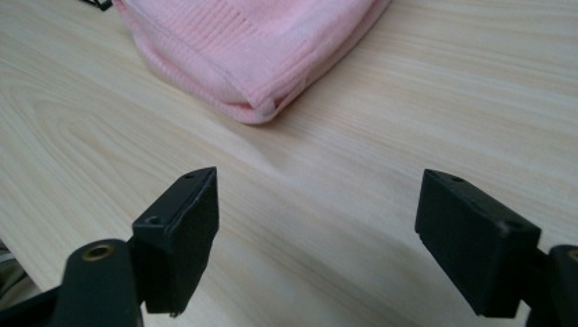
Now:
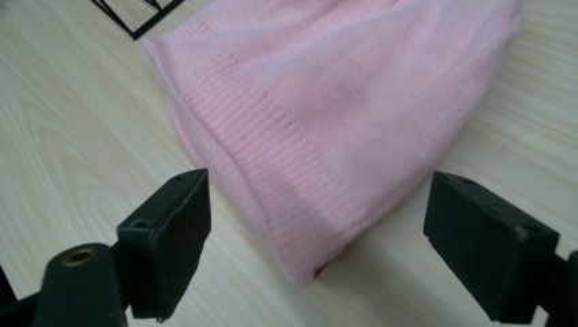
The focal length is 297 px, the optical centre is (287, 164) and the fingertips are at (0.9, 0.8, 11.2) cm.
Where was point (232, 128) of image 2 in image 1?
[194, 32]
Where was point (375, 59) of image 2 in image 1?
out of view
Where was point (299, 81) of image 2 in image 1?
out of view
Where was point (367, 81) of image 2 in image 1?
out of view
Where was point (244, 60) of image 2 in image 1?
out of view
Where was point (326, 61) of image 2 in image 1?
out of view
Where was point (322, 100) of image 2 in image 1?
out of view
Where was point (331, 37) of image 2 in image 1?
out of view
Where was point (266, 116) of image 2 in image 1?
[223, 16]
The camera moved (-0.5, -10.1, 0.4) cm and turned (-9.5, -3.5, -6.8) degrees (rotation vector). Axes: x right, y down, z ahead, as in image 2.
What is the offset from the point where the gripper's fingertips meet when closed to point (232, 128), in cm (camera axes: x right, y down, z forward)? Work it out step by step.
Same point in image 1: (194, 32)
Lens distortion: small
Without the rotation = (194, 32) rotated by (9.5, 3.5, 6.8) degrees = (226, -40)
Disparity in y = -40 - 128 = -168 px
Pixels from centre = -40 - 164 = -204 px
Depth = (focal length × move down - pixels from centre × move ahead) / disparity = (297 × (-10.1) - (-204) × 0.4) / (-168) = (-2999.7 - (-81.6)) / (-168) = -2918.1 / (-168) = 17.4 cm
Right of the camera = (x - centre x) × depth / focal length = (232 - 287) × 17.4 / 297 = -3.2 cm
Down from the camera = (y - centre y) × depth / focal length = (128 - 164) × 17.4 / 297 = -2.1 cm
From the fingertips = (right, down, depth) - fingertips = (-3.2, -2.1, 17.4) - (0.9, 0.8, 11.2) = (-4.1, -2.9, 6.2) cm
If I closed now, would that point be between the fingertips? no
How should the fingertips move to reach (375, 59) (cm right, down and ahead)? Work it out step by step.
Same point in image 1: out of view, so can't triangulate
Depth ≈ 16.2 cm
Right of the camera = (x - centre x) × depth / focal length = (375 - 287) × 16.2 / 297 = 4.8 cm
Down from the camera = (y - centre y) × depth / focal length = (59 - 164) × 16.2 / 297 = -5.7 cm
From the fingertips = (right, down, depth) - fingertips = (4.8, -5.7, 16.2) - (0.9, 0.8, 11.2) = (3.9, -6.5, 5.0) cm
If I closed now, would that point be between the fingertips? no
